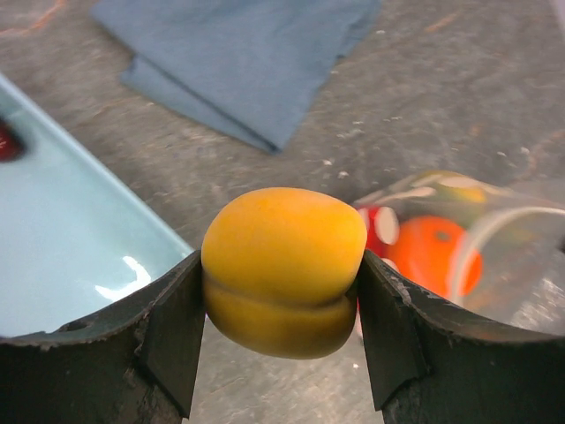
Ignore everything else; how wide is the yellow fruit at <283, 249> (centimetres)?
5.3 cm.
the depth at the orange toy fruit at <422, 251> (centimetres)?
28.2 cm.
